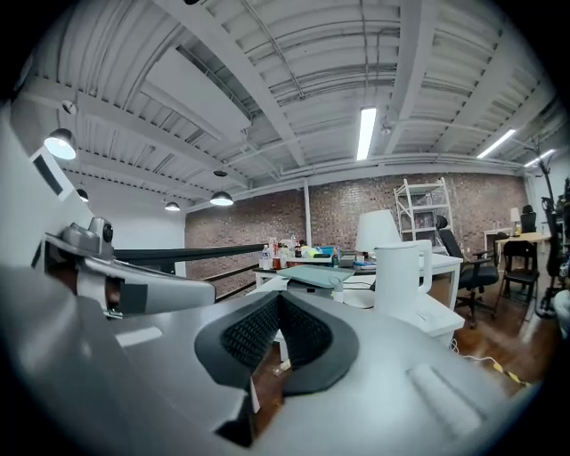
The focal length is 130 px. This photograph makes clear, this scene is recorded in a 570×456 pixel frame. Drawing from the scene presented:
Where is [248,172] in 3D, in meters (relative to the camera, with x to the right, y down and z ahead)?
(-0.969, -1.436, 3.503)

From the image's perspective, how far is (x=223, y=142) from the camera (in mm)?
2249

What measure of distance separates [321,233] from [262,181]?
2256mm

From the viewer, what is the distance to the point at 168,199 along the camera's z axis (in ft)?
14.160

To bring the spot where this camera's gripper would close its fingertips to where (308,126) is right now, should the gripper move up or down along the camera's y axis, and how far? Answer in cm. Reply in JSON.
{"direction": "up", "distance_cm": 177.9}

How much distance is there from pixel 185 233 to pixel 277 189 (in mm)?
4562

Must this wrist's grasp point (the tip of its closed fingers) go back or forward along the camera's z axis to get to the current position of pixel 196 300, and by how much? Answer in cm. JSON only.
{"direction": "back", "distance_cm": 1.8}

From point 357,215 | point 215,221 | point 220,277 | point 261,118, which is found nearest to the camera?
point 220,277

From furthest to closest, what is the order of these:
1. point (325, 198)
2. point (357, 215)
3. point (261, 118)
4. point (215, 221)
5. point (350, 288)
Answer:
point (215, 221) → point (325, 198) → point (357, 215) → point (261, 118) → point (350, 288)

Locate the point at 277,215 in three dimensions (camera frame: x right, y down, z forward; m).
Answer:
(-0.156, -0.250, 3.508)

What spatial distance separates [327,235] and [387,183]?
1.878 m

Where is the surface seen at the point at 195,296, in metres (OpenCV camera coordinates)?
(-0.070, 0.057, 0.089)

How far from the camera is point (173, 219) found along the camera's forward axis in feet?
14.878

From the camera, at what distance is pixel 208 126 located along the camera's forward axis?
1.574 meters

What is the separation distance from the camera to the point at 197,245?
15.491 ft

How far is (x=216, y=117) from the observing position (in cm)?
138.8

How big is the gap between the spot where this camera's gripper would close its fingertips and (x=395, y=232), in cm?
58.8

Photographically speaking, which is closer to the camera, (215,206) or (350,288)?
(350,288)

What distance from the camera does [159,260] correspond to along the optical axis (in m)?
0.544

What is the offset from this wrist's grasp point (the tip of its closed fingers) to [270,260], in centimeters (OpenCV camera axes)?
(-11.2, 27.5, 109.6)

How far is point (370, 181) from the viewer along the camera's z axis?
271.4cm

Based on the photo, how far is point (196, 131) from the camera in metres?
1.853

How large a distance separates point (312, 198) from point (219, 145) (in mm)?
2350

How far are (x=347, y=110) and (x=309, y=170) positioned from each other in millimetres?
1443

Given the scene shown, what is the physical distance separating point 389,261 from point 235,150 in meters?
3.094

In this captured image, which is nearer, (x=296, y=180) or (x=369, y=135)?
(x=369, y=135)
